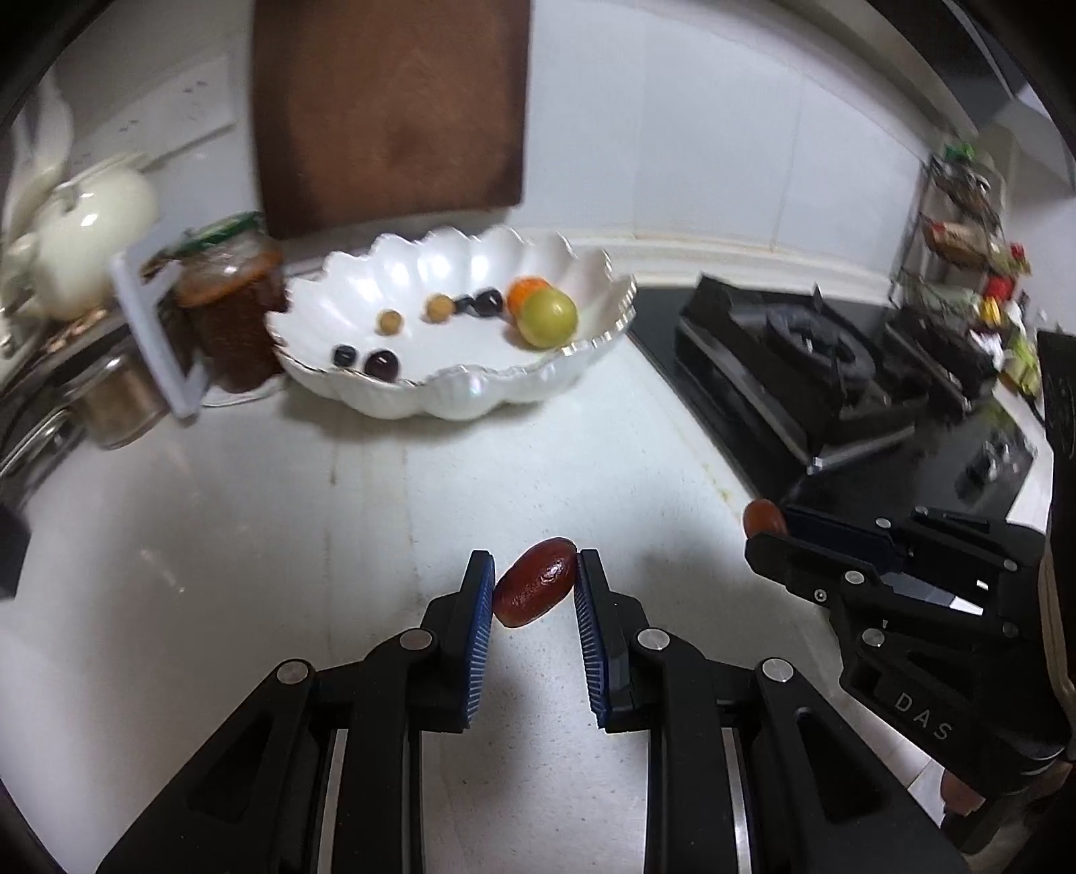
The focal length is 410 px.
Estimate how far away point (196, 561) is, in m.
0.19
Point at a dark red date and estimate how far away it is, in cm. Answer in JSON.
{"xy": [536, 592], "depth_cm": 11.4}
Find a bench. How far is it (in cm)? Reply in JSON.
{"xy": [270, 538], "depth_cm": 20.7}
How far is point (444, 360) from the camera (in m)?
0.32
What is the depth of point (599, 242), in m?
0.44
